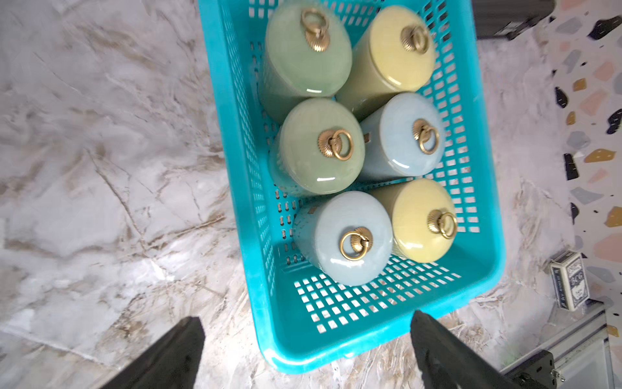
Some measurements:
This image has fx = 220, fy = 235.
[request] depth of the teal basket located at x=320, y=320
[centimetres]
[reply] 19.2 cm
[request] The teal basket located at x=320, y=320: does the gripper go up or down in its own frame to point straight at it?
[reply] down
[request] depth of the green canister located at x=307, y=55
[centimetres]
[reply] 17.7 cm
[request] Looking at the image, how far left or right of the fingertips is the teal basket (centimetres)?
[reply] right by 1.1 cm
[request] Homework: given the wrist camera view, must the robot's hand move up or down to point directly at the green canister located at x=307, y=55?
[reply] up
